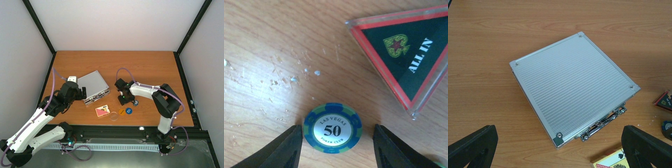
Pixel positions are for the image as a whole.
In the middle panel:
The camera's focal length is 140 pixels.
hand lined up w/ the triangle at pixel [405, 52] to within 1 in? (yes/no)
No.
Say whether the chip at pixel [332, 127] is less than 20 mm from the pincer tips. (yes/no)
Yes.
